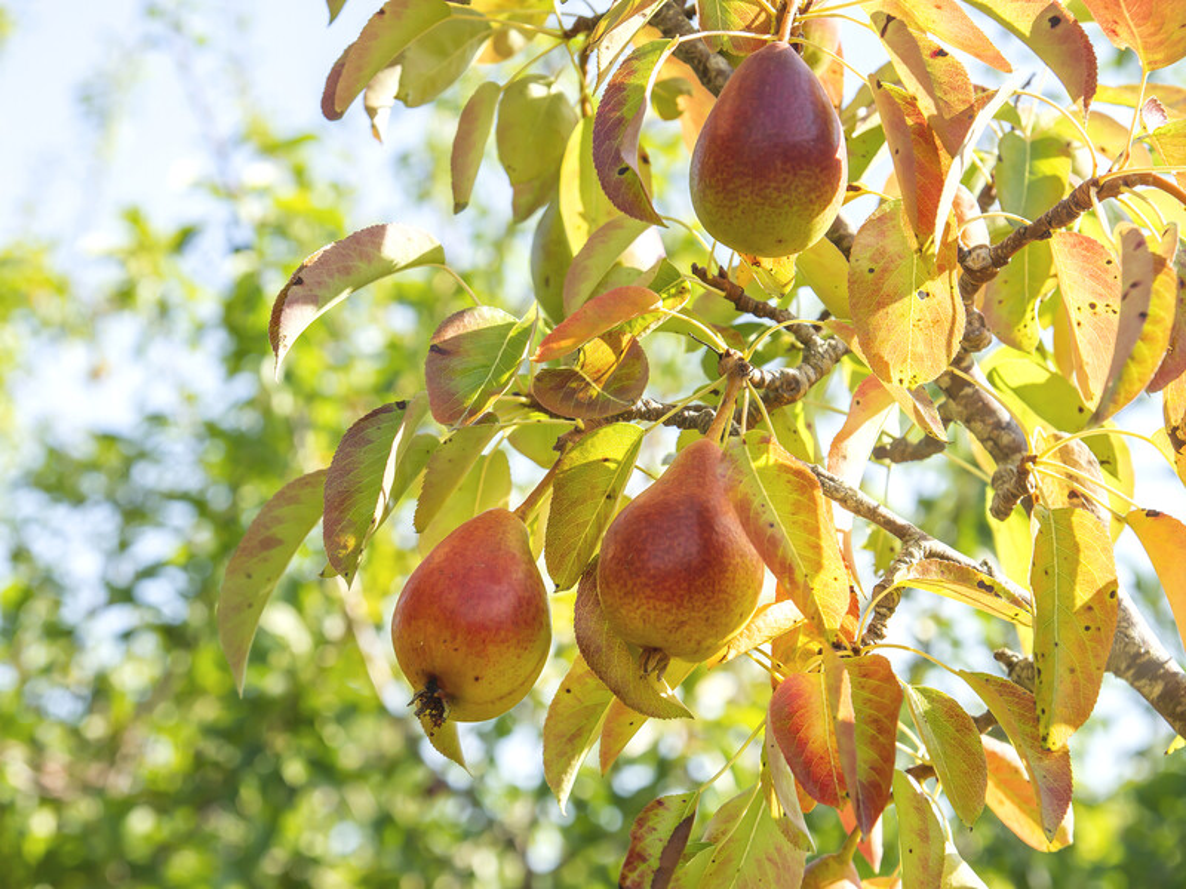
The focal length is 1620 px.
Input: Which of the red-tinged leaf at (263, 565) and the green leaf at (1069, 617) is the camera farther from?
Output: The red-tinged leaf.
